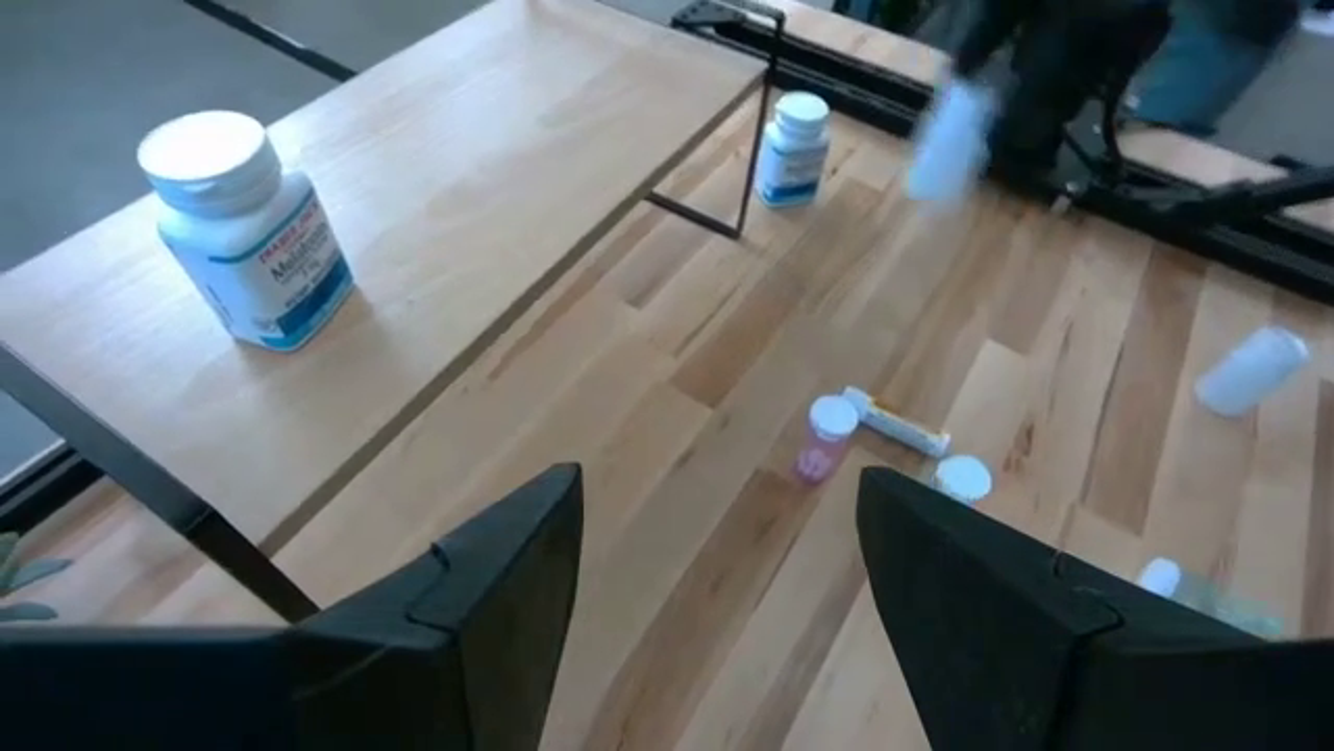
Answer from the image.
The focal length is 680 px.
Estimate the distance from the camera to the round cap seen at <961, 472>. Around 36.3 centimetres
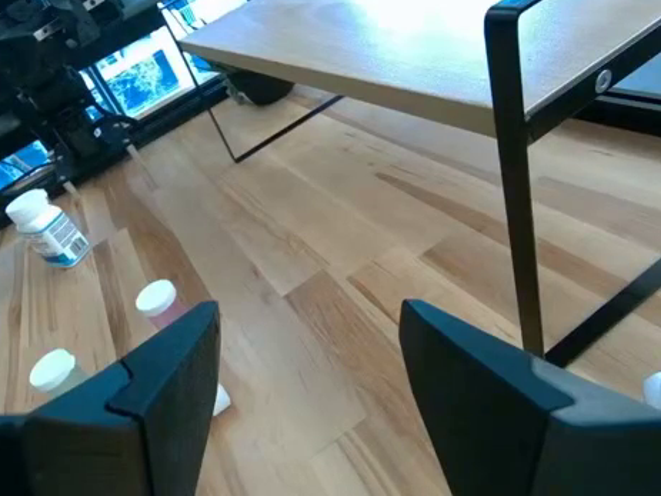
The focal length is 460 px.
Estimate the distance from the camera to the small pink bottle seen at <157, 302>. Around 29.4 centimetres
